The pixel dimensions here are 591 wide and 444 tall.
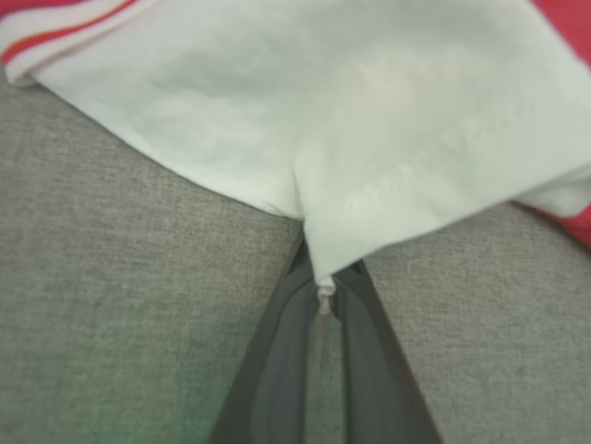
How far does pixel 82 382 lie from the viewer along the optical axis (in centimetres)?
7.5

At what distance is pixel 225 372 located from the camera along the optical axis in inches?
3.16

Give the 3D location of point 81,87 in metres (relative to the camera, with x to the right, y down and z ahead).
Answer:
(-0.058, -0.036, 0.082)

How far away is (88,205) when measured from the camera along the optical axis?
8.1 cm

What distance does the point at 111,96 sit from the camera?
0.272 feet

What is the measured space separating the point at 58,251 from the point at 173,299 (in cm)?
3.1

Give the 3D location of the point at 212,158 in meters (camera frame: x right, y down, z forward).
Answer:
(-0.024, -0.019, 0.089)

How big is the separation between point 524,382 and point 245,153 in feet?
0.389

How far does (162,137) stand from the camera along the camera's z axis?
0.086 meters

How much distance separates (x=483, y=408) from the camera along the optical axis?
91 millimetres

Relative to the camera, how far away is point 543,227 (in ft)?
0.346

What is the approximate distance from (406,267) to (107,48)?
10.7 centimetres

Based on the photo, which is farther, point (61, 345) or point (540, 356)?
point (540, 356)

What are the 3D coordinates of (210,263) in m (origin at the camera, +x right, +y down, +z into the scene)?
(-0.023, 0.011, 0.084)

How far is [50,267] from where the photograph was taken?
0.077 m

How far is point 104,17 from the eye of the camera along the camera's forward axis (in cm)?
8.1

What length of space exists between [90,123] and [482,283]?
0.427 feet
